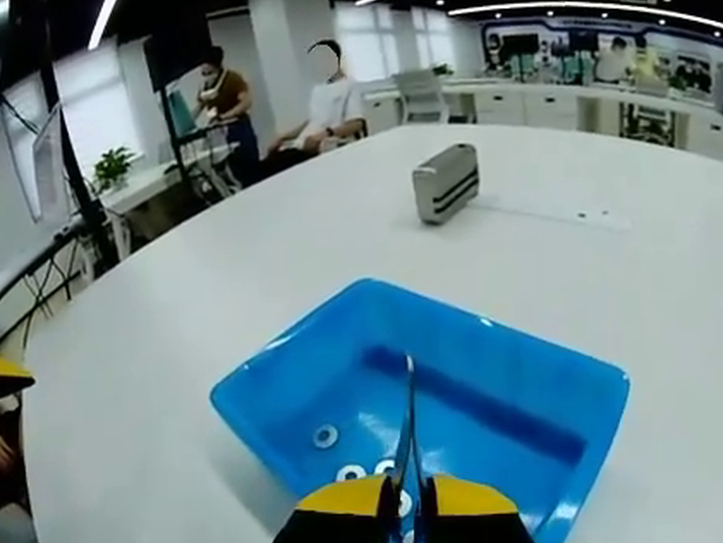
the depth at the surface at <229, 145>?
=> roughly 84.3 inches
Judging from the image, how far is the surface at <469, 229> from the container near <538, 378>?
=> roughly 9.7 inches
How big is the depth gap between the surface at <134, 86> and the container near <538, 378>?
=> roughly 121.1 inches
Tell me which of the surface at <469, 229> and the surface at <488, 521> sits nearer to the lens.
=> the surface at <488, 521>
